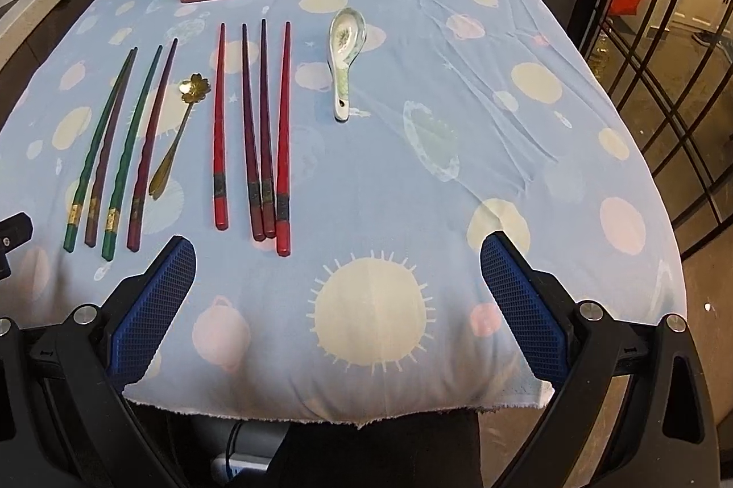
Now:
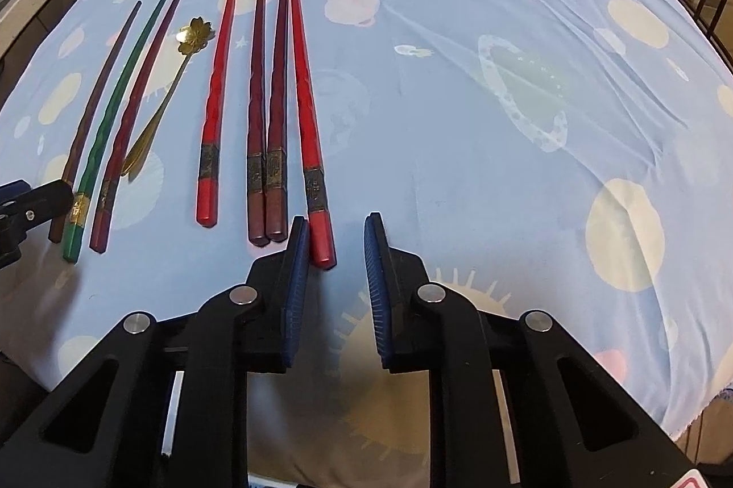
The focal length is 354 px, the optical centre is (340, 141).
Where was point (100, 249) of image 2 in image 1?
[135, 248]
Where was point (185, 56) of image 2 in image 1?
[187, 104]
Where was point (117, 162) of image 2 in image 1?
[142, 185]
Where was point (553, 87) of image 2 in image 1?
[453, 138]
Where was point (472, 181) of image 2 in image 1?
[392, 200]
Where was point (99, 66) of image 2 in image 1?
[108, 104]
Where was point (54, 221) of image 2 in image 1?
[88, 230]
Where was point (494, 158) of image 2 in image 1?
[407, 186]
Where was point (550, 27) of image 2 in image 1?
[458, 93]
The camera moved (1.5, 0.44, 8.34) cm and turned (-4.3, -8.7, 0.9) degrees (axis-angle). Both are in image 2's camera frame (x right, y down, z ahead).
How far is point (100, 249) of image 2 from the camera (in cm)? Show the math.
In image 1: (135, 248)
Lens distortion: too large to triangulate
Estimated depth ≈ 13.8 cm
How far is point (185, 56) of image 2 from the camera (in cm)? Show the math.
In image 1: (187, 104)
Lens distortion: too large to triangulate
Estimated depth ≈ 21.1 cm
